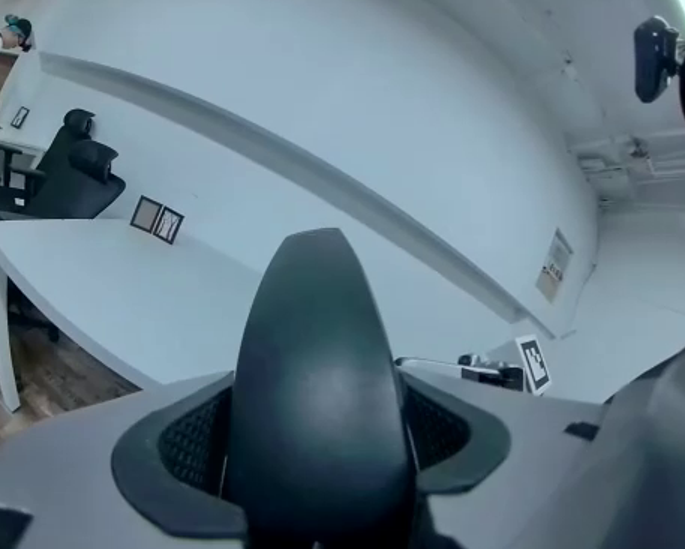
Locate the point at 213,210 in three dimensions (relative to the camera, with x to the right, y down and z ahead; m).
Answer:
(-0.703, -0.352, 1.091)

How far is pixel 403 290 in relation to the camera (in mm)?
1409

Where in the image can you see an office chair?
(320, 392)

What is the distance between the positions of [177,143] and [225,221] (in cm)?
55.5

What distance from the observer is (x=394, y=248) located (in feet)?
4.40

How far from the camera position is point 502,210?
1.31 m

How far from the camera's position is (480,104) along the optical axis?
3.784 ft

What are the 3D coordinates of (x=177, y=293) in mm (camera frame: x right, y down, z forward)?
(-477, 58, 556)

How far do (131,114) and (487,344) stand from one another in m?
3.03

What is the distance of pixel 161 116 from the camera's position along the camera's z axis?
90.0 cm

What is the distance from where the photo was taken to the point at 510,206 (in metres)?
1.32

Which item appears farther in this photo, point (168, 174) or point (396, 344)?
point (396, 344)

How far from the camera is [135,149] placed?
90.5cm

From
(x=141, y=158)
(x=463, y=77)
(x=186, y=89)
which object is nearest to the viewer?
(x=186, y=89)

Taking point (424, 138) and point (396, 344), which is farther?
point (396, 344)

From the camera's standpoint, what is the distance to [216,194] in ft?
3.53

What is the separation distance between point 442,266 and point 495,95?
1.27m

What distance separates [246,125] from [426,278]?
137.5 cm
